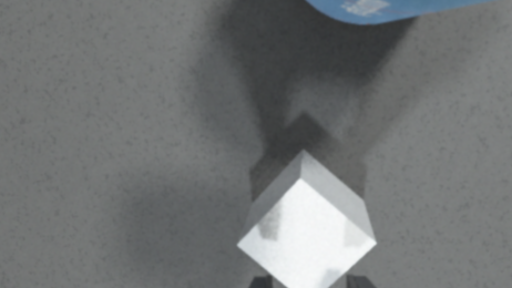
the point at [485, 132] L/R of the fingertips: right
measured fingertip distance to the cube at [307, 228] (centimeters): 2.0
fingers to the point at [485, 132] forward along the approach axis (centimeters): 4.3
